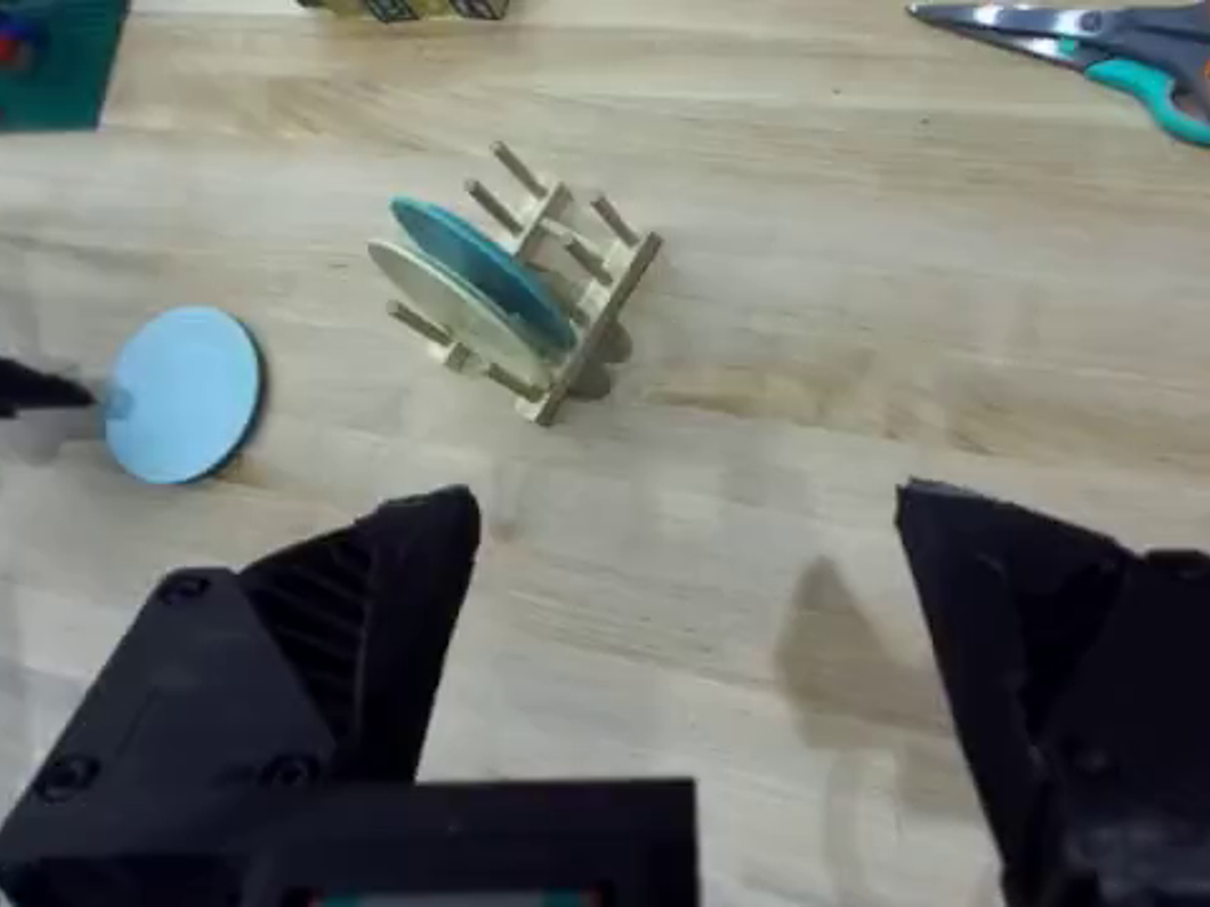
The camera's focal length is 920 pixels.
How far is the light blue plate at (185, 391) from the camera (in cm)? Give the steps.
True span ≈ 11.6 cm
Edge pixels: (184, 308), (184, 482)
Span in the image = 482 − 308 = 174 px
Depth = focal length × true span / span in the image = 920 × 11.6 / 174 = 61.3 cm
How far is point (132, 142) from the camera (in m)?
0.649
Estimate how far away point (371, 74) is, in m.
0.607
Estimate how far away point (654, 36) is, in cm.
55.7
